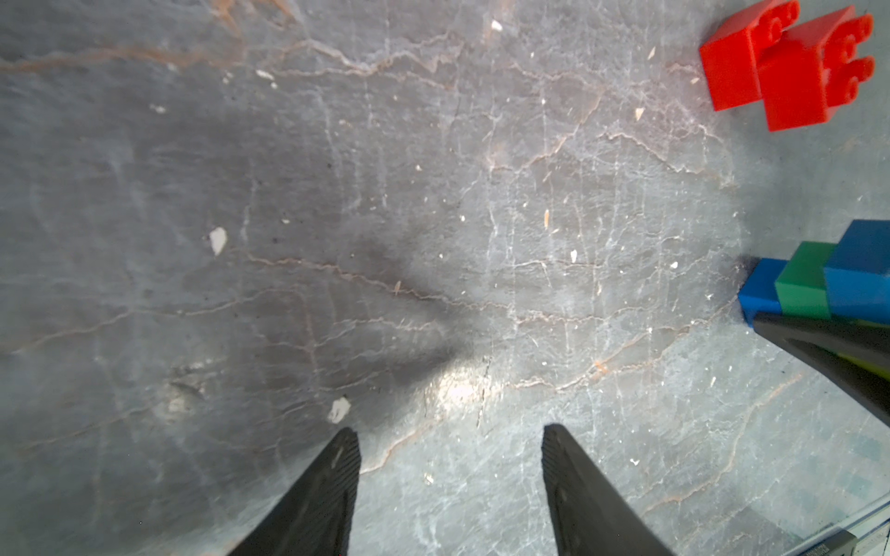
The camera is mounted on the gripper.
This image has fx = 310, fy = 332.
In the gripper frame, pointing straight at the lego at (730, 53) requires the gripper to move up.
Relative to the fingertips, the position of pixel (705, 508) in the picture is lower.
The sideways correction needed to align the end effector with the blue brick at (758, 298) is 19cm right.
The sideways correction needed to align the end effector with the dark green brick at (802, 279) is 20cm right.
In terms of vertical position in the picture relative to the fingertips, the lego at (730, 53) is further up.
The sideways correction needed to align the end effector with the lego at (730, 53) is 13cm right.
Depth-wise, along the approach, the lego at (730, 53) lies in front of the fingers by 11cm.
